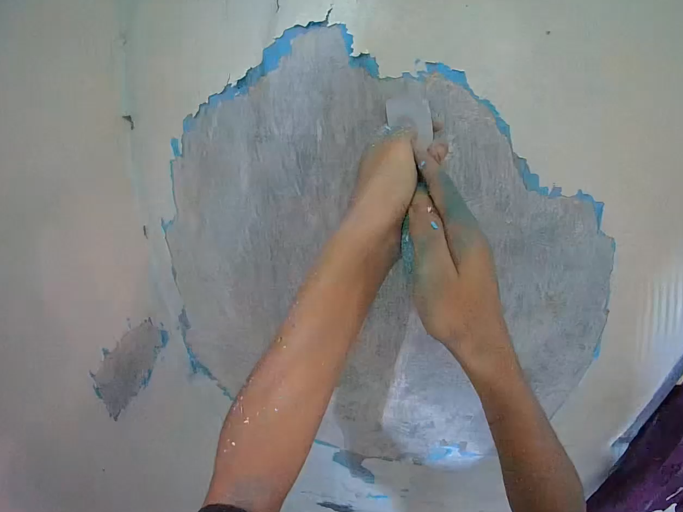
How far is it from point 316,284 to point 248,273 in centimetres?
24.4

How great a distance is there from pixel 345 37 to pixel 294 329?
0.894 feet

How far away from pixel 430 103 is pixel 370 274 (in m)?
0.18

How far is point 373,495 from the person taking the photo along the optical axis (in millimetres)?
703

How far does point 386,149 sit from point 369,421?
0.47m

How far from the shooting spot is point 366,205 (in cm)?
23.3

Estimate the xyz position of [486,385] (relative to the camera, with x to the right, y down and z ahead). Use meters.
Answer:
(0.102, 0.091, 0.208)

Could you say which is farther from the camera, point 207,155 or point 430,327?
point 207,155

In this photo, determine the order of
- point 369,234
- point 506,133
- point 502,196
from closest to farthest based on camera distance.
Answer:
point 369,234 → point 506,133 → point 502,196

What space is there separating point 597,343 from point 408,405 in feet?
1.03

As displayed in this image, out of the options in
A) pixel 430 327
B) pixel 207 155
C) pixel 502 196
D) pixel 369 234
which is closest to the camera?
pixel 430 327

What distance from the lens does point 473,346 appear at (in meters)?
0.20

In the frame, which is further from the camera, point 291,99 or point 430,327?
point 291,99

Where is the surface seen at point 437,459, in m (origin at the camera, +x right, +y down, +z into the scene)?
(0.188, 0.406, 0.561)

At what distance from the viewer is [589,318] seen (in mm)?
339

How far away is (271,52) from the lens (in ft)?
0.99

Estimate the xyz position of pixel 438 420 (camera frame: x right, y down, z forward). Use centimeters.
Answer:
(16.1, 27.5, 49.8)

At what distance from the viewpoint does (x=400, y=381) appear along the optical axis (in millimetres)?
474

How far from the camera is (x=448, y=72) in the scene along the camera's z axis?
0.27 m

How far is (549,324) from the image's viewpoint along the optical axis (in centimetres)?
35.9

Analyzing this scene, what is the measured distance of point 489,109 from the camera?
0.28 meters

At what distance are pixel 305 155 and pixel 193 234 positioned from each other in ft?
0.68

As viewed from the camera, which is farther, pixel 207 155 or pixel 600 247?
pixel 207 155
